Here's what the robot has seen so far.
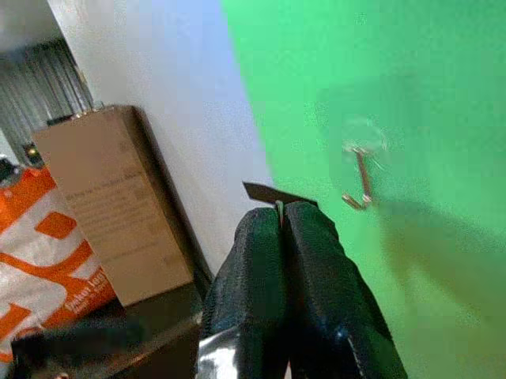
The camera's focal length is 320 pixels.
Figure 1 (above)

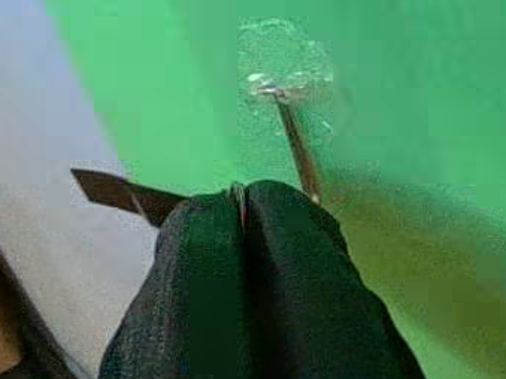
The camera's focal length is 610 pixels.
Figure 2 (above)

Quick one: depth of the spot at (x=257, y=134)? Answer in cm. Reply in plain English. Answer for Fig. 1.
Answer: I'd estimate 22.3 centimeters.
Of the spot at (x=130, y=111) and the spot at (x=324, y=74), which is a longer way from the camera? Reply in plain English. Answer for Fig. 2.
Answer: the spot at (x=130, y=111)
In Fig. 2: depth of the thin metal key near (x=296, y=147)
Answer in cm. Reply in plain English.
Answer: Around 11.3 centimeters.
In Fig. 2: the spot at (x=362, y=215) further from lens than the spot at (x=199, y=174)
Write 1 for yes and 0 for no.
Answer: 0
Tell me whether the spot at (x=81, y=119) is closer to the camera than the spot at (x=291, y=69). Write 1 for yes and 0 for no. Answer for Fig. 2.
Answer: 0
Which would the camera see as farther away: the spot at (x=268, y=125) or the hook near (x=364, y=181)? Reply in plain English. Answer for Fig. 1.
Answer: Looks like the spot at (x=268, y=125).
